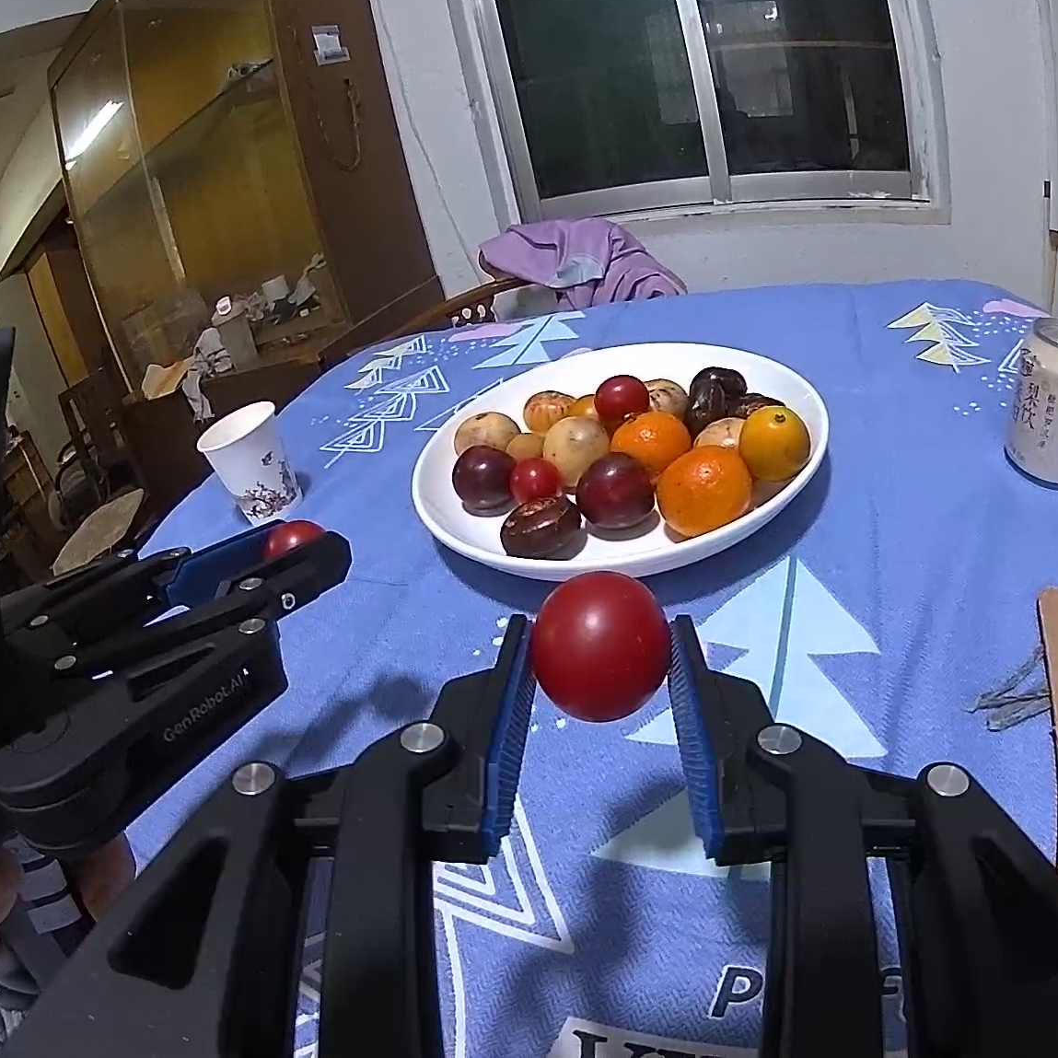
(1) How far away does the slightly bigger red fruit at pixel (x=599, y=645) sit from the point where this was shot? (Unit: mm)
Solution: It's roughly 106 mm from the lens.
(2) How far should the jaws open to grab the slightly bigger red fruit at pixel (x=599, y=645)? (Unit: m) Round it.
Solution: 0.03 m wide.
